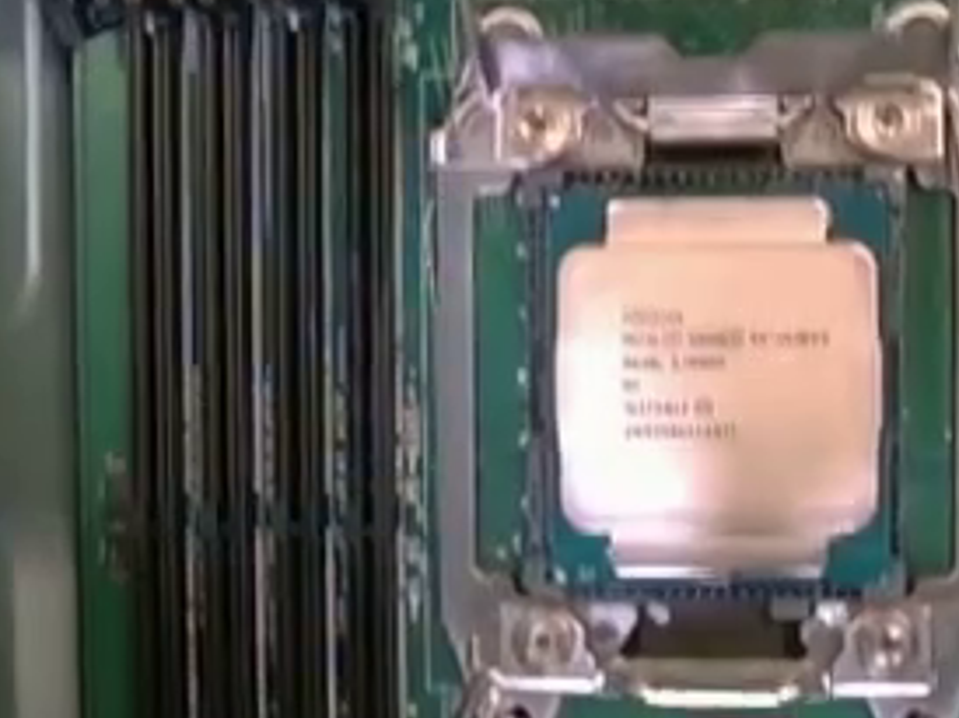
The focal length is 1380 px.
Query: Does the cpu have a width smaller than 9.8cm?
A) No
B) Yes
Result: B
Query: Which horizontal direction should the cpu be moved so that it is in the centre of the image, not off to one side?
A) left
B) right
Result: A
